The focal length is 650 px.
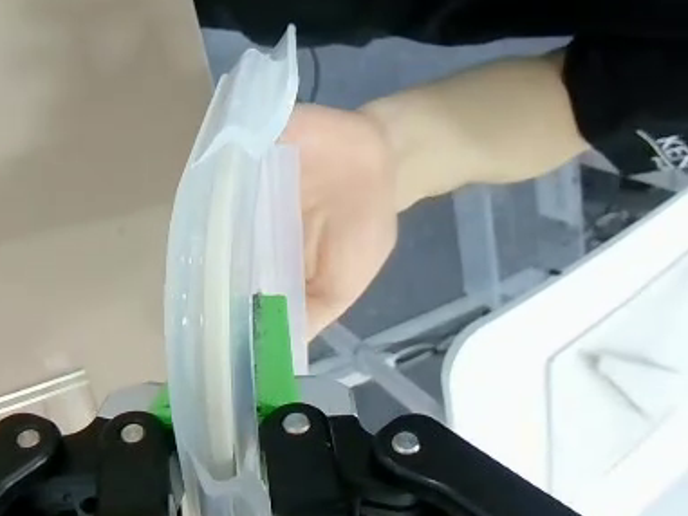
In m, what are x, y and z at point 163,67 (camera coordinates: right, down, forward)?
(-0.130, -0.139, 0.451)

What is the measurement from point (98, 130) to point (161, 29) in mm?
87

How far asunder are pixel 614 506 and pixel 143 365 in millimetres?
865

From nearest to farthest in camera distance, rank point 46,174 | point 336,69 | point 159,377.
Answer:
point 46,174, point 159,377, point 336,69

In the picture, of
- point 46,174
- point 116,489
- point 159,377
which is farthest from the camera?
point 159,377

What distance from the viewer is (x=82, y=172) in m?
0.443

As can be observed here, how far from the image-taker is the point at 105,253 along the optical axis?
1.537 feet

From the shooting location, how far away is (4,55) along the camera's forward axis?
391 millimetres

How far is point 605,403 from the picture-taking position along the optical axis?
33.99 inches

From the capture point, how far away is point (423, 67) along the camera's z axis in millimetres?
1623

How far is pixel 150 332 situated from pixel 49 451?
0.423 metres

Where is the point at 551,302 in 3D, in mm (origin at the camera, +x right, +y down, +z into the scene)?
(240, 53, 732)

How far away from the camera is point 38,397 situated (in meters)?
0.468

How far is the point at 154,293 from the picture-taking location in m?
0.497

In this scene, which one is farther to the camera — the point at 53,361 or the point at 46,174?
the point at 53,361

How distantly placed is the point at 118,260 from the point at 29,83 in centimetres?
14.9

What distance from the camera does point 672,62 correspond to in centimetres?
34.3

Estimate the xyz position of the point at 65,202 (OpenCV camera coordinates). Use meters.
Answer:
(-0.200, -0.038, 0.443)

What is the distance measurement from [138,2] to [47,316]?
0.244 metres

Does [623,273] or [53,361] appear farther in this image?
[623,273]

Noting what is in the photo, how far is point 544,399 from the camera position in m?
0.785

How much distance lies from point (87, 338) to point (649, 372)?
79.7cm

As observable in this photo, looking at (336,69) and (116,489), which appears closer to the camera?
(116,489)
